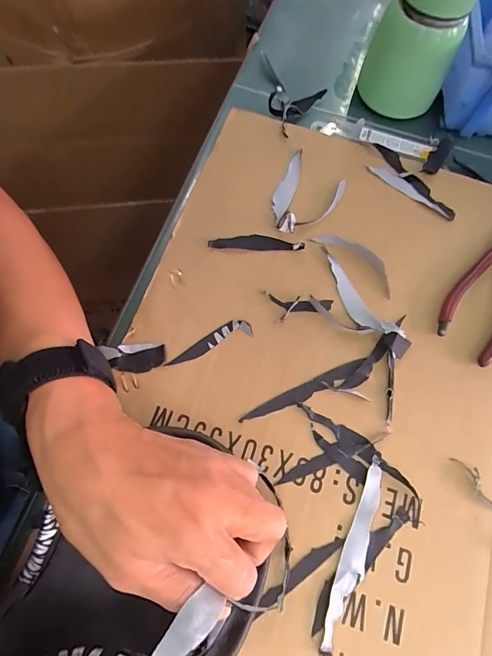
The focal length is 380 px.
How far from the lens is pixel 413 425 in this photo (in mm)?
279

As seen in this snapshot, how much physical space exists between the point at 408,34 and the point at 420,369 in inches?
12.47

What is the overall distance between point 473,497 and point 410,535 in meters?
0.053

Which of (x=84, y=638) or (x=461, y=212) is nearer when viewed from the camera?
(x=84, y=638)

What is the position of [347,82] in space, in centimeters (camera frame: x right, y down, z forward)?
(11.4, -27.4, 42.2)

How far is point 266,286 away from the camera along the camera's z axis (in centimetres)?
31.2

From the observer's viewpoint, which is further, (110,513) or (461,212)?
(461,212)

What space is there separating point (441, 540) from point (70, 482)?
23.8cm

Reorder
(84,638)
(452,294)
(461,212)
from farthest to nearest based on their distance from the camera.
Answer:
(461,212), (452,294), (84,638)

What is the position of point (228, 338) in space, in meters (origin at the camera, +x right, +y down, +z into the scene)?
(-0.014, 0.008, 0.297)

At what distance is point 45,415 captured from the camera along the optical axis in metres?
0.189

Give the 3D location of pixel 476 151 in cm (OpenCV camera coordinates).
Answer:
(23.7, -18.1, 38.9)

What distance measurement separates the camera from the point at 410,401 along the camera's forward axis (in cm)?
28.6

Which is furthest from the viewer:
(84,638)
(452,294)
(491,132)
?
(491,132)

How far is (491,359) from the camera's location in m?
0.295

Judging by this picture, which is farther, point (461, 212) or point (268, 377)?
point (461, 212)

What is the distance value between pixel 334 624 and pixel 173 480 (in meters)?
0.152

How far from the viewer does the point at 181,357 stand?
0.289m

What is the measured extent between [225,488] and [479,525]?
18.8 cm

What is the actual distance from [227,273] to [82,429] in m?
0.173

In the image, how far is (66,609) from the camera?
0.214m

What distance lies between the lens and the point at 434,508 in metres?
0.261

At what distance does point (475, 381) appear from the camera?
29.2 cm
